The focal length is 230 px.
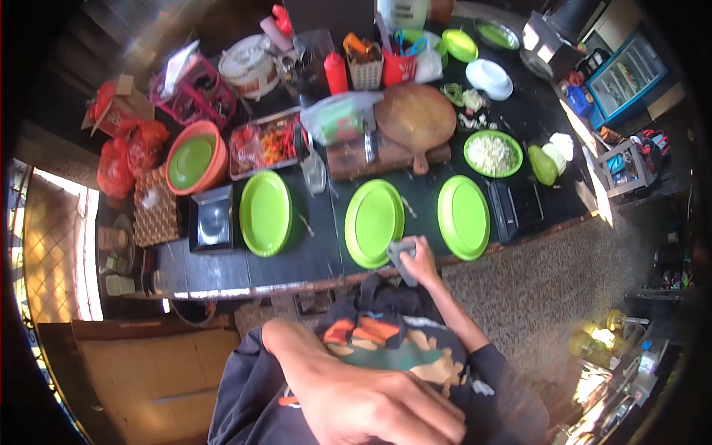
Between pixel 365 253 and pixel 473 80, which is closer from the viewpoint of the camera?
pixel 365 253

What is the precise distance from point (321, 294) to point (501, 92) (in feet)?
4.618

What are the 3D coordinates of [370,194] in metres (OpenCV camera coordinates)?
(0.034, -0.073, 0.628)

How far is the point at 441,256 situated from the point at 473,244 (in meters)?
0.102

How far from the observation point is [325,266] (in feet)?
2.055

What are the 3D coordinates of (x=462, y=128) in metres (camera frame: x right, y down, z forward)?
(0.351, -0.311, 0.665)

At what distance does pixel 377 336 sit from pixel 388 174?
1.530ft

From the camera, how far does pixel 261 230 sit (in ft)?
1.993

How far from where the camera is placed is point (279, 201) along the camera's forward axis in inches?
23.97

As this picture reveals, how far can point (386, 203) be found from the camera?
24.37 inches

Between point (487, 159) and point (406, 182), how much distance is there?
10.94 inches

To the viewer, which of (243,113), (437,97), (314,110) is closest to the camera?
(314,110)

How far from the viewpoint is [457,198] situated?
1.965 ft

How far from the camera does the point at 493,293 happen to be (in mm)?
1337

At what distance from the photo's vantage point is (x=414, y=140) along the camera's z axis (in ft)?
2.034

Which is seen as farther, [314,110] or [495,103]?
[495,103]

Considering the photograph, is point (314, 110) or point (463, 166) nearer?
point (314, 110)

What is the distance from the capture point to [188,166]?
56.3cm

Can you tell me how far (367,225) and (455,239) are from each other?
0.828 ft

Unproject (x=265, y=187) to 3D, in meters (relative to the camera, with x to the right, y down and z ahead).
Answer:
(-0.267, -0.097, 0.616)

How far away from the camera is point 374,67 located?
1.979 ft

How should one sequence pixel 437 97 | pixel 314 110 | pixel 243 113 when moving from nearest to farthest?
pixel 314 110, pixel 437 97, pixel 243 113

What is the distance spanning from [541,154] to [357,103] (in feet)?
2.098
